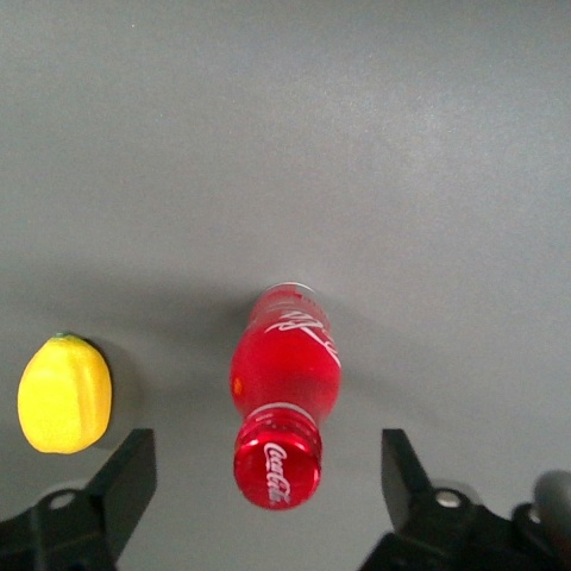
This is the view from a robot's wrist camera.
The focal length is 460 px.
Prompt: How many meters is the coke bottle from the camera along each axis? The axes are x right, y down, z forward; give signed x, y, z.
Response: (-0.001, 0.031, 0.171)

